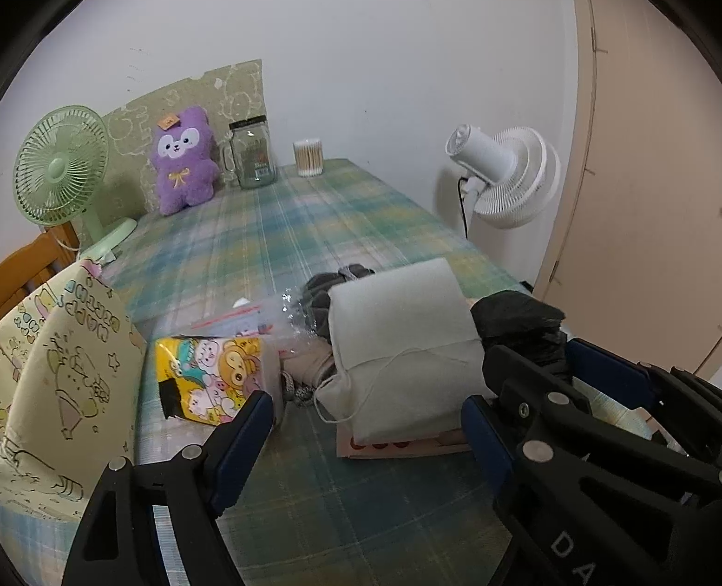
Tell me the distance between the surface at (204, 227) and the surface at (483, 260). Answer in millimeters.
Around 380 mm

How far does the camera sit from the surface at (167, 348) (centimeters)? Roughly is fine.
Around 13 cm

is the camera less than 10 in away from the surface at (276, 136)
No

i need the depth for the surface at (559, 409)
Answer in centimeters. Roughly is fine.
Around 6 cm

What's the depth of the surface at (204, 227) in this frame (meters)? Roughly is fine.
Around 0.38 m

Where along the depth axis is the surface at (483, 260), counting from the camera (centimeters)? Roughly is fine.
Around 26 cm

